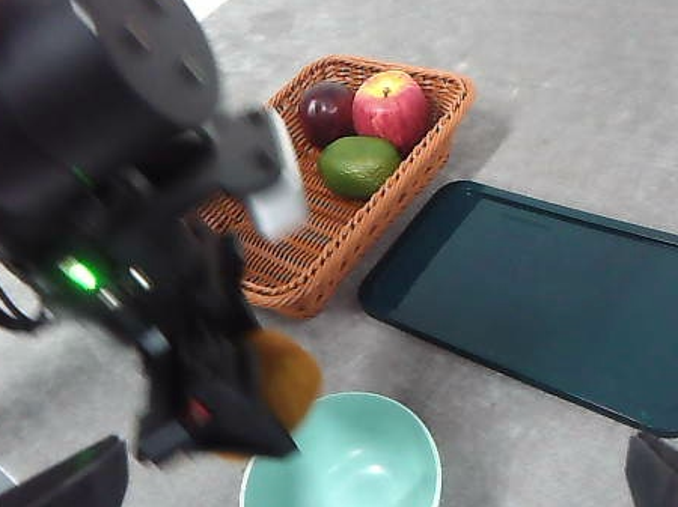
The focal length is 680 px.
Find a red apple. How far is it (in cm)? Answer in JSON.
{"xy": [389, 110], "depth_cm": 58.6}
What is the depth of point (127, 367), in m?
0.565
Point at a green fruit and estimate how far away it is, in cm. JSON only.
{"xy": [356, 166], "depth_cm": 57.6}
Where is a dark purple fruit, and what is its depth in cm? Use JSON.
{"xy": [326, 103], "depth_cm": 62.3}
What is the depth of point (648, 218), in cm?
54.1
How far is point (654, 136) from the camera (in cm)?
59.9
